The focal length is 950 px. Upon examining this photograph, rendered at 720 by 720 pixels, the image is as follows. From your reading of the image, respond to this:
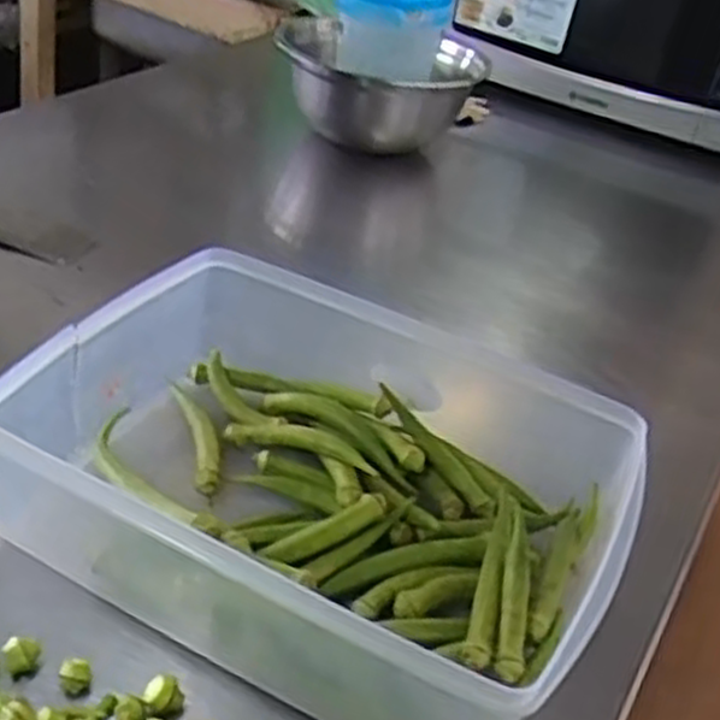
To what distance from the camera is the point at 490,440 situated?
0.727m

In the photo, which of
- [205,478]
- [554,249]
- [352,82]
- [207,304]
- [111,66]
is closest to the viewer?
[205,478]

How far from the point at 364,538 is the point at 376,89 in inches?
27.28

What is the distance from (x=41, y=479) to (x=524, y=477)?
1.192 ft

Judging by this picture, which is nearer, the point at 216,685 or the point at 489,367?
the point at 216,685

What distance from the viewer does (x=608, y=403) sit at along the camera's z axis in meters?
0.664

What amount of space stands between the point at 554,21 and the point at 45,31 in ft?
3.644

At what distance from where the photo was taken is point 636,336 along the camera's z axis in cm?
97.9

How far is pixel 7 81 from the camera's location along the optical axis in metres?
2.221

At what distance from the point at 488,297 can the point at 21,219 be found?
0.767 m

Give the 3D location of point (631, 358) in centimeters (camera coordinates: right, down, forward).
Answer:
(26.8, -0.2, 95.4)

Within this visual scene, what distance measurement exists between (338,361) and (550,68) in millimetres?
1001

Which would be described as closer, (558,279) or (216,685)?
(216,685)

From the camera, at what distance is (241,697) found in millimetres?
542

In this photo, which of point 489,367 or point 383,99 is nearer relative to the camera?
point 489,367

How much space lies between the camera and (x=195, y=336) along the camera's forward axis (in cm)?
78.2

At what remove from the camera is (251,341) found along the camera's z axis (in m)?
0.781

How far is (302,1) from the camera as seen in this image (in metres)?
1.785

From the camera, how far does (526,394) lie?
2.284 ft

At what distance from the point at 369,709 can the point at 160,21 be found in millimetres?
1674

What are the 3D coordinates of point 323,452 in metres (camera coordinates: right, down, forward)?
(-0.027, 0.067, 0.689)

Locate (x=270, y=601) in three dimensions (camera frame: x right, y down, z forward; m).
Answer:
(-0.047, 0.125, 0.488)

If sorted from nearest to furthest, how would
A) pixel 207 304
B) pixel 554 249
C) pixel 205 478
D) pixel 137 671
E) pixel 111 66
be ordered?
pixel 137 671, pixel 205 478, pixel 207 304, pixel 554 249, pixel 111 66
